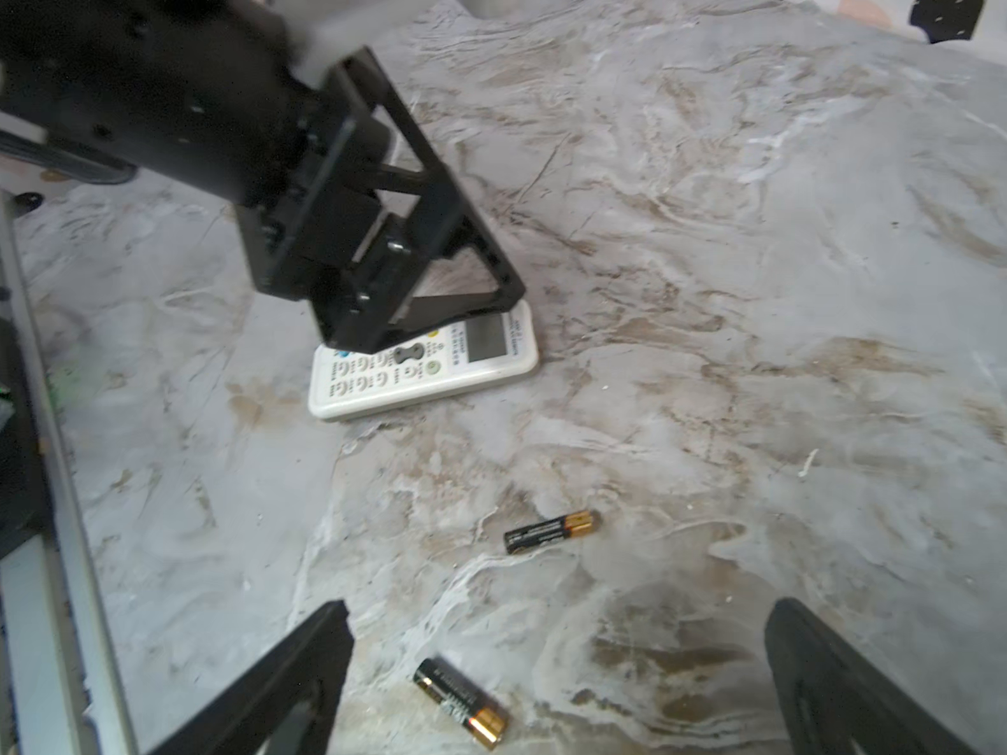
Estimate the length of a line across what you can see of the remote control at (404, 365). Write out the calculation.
True span ~ 13.4 cm
Edge pixels: (309, 387), (534, 337)
Span in the image = sqrt((534 - 309)**2 + (387 - 337)**2) = 230 px
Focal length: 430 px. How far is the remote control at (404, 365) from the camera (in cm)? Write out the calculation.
Distance from the camera = focal length * true span / span in the image = 430 * 13.4 / 230 = 25.1 cm
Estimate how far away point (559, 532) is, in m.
0.206
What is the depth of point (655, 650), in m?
0.187
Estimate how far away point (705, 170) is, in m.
0.333
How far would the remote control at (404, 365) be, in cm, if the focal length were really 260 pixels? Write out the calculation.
Distance from the camera = focal length * true span / span in the image = 260 * 13.4 / 230 = 15.1 cm
